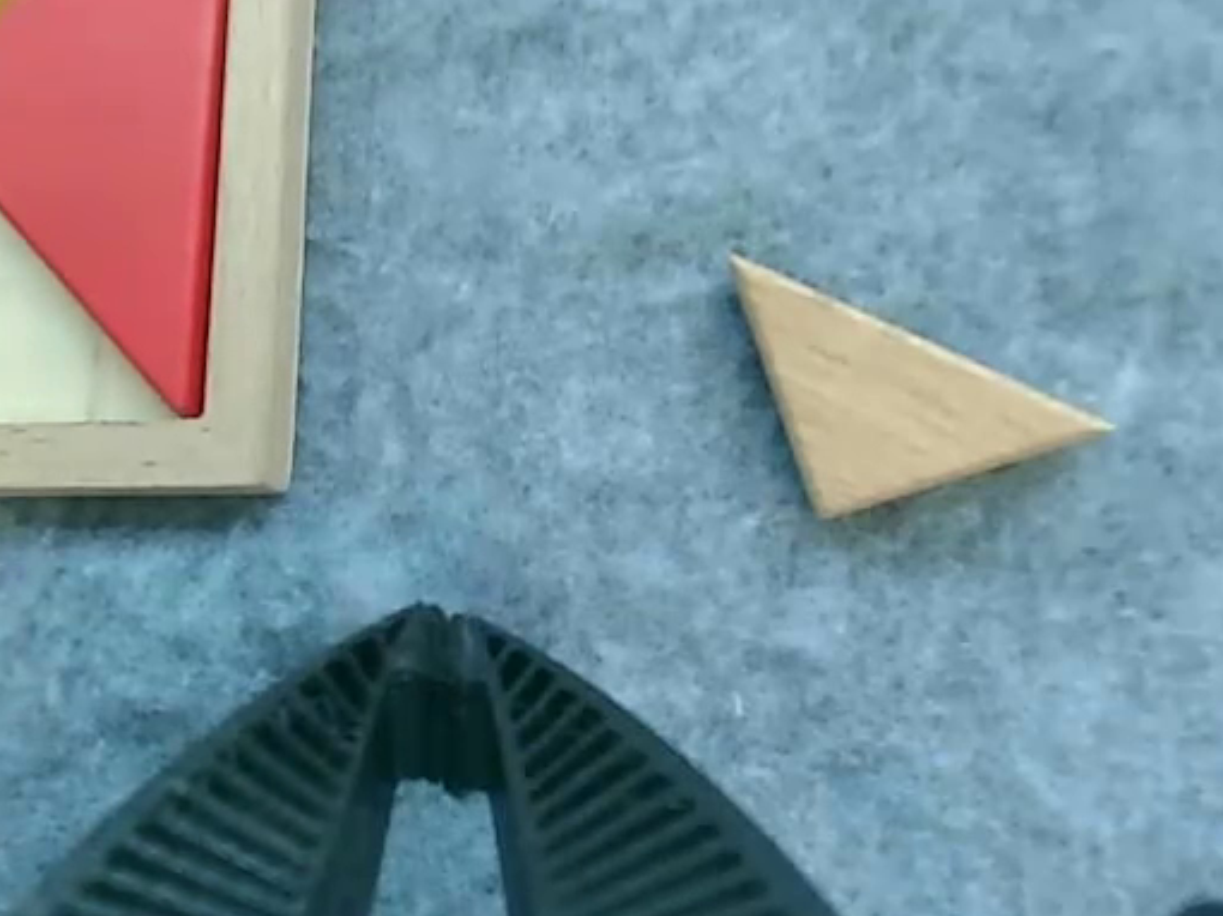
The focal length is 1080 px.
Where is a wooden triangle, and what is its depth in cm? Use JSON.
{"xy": [895, 406], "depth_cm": 12.6}
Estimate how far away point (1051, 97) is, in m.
0.136
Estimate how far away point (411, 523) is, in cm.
14.2
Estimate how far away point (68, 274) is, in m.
0.150
